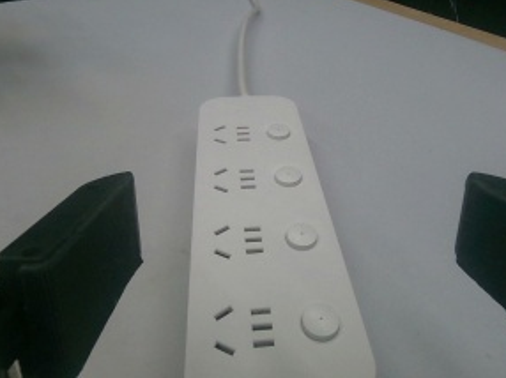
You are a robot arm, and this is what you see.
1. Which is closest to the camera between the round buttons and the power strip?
The round buttons
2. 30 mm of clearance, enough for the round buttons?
Yes
